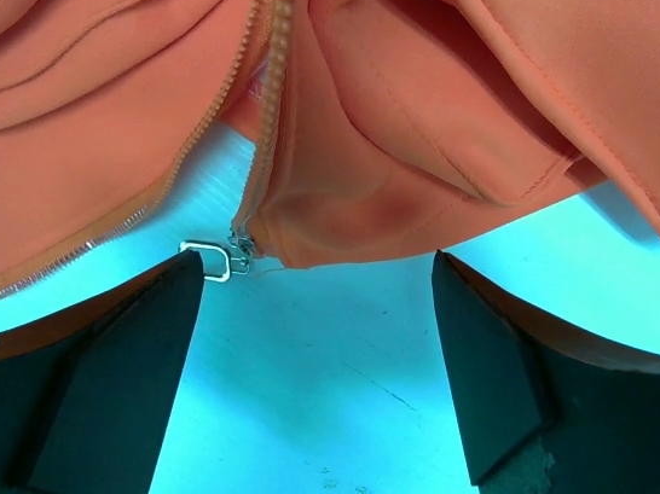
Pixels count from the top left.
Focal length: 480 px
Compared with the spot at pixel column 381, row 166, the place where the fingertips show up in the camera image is lower.
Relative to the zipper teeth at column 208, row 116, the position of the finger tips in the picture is lower.
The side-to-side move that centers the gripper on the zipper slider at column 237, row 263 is 1.3 inches left.
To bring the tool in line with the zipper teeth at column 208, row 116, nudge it left.
